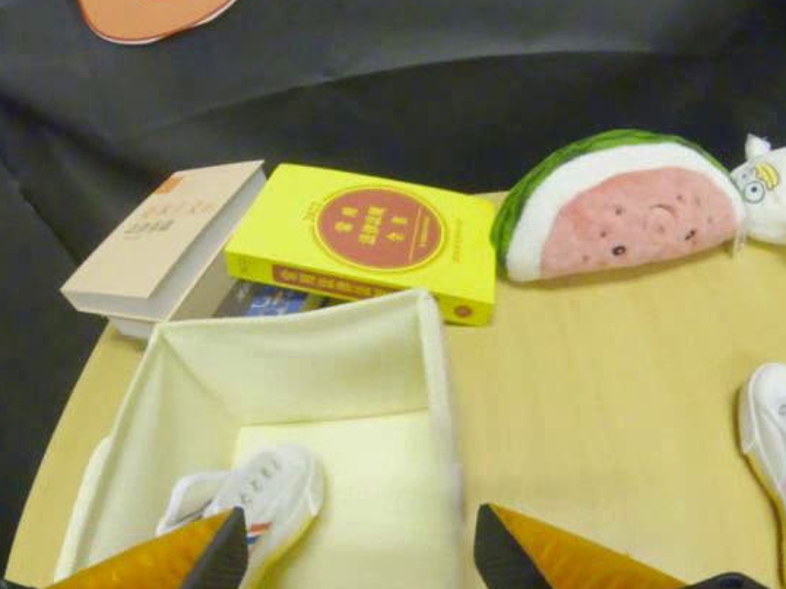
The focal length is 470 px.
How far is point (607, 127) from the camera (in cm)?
62.1
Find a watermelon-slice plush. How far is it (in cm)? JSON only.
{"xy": [627, 202], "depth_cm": 39.3}
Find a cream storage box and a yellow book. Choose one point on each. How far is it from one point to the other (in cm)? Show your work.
Cream storage box: pixel (322, 377), depth: about 32.7 cm
Yellow book: pixel (348, 236), depth: about 46.3 cm
Difference in the image plane: about 13.9 cm
Depth difference = 46.3 - 32.7 = 13.6 cm
Straight-line distance = sqrt(difference in the image plane^2 + depth difference^2) = sqrt(13.9^2 + 13.6^2) = 19.4 cm
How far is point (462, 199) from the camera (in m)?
0.523
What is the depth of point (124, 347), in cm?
52.2
